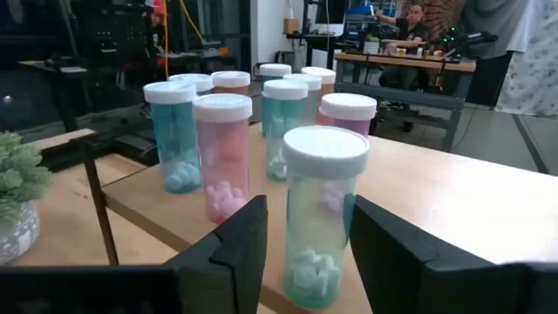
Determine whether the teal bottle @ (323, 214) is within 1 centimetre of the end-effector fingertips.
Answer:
No.
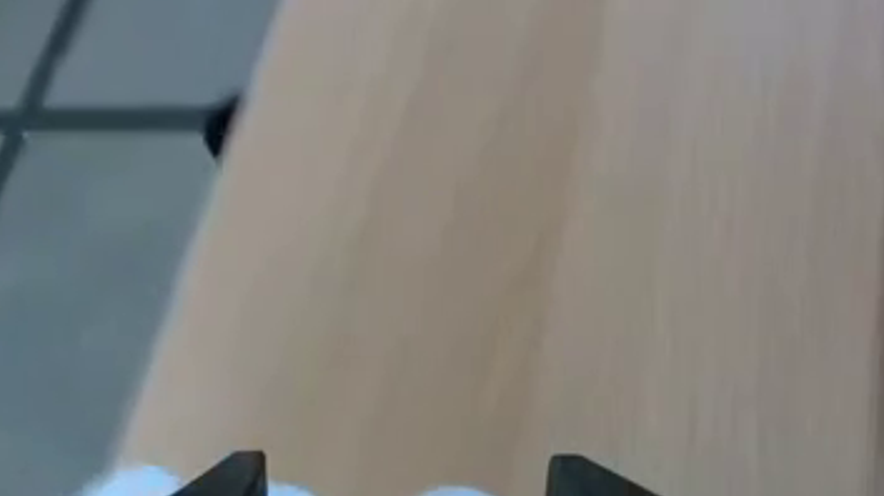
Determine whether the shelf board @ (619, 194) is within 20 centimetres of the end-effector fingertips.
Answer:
Yes.
